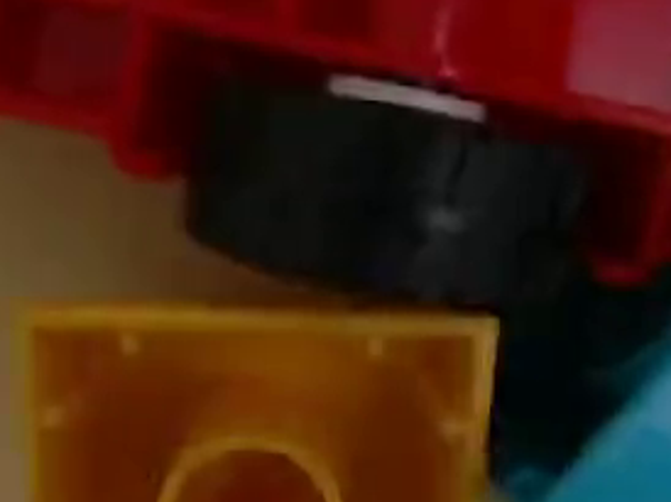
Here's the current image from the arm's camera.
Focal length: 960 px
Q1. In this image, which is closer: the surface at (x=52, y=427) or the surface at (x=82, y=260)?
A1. The surface at (x=52, y=427), it seems.

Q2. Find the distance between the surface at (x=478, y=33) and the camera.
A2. That's 65 mm.

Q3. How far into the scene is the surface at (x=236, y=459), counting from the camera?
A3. Roughly 71 mm.

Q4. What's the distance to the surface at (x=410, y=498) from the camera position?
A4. The camera is 72 mm from the surface at (x=410, y=498).

